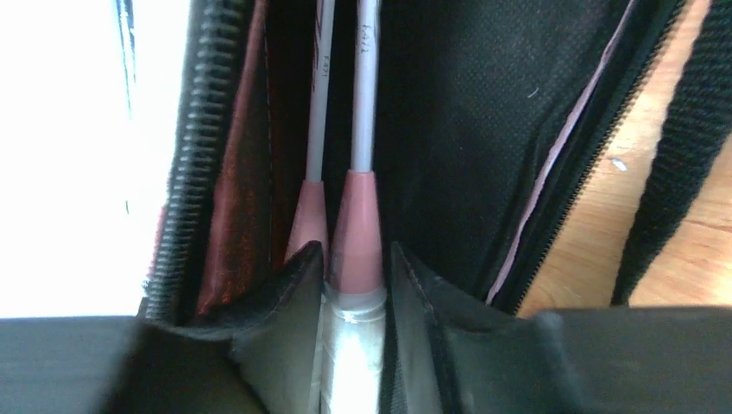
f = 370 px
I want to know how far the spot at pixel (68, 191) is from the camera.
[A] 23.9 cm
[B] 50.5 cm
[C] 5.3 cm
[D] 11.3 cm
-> B
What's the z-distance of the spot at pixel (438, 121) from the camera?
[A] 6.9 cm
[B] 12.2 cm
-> B
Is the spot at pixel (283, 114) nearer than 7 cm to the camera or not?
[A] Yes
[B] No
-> B
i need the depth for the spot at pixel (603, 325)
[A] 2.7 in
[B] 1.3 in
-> B
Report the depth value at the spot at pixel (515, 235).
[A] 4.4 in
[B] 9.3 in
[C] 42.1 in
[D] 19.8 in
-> A
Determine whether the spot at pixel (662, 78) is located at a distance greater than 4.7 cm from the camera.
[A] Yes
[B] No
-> A
